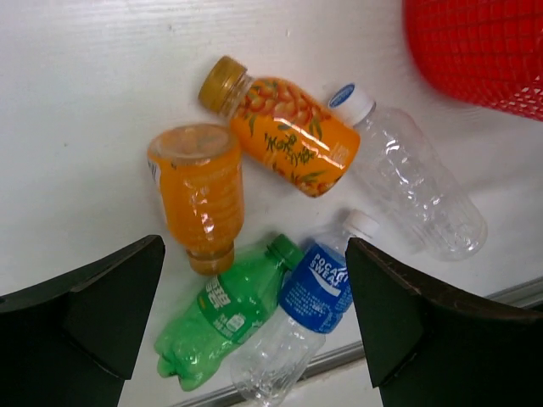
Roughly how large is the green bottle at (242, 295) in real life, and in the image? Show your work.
Physical size ≈ 16.2 cm
Opposite edges: (163, 376), (294, 243)
Size in the image = √((294 − 163)² + (376 − 243)²) = 187 px
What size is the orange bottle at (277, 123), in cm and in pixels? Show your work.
Physical size ≈ 11.8 cm
Opposite edges: (209, 72), (343, 173)
Size in the image = √((343 − 209)² + (173 − 72)²) = 168 px
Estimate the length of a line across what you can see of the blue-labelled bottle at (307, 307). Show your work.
Physical size ≈ 5.9 cm
Opposite edges: (281, 290), (335, 326)
Size in the image = √((335 − 281)² + (326 − 290)²) = 65 px
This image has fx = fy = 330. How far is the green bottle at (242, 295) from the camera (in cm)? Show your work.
Depth = focal length × physical size / size in the image = 330 × 16.2 / 187 = 28.6 cm
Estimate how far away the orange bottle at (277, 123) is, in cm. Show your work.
Depth = focal length × physical size / size in the image = 330 × 11.8 / 168 = 23.2 cm
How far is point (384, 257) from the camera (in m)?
0.116
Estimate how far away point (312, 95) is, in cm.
28.7
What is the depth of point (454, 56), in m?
0.261
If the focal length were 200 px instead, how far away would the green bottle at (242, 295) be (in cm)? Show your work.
Depth = focal length × physical size / size in the image = 200 × 16.2 / 187 = 17.3 cm
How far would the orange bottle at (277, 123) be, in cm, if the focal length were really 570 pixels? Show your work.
Depth = focal length × physical size / size in the image = 570 × 11.8 / 168 = 40.0 cm
